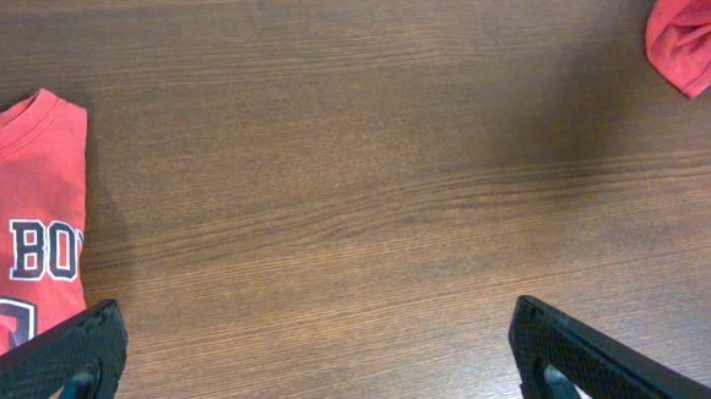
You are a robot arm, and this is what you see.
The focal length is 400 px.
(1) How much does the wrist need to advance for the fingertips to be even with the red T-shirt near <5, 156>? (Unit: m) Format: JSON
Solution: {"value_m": 0.20}
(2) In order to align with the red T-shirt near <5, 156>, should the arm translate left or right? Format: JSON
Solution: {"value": "left"}
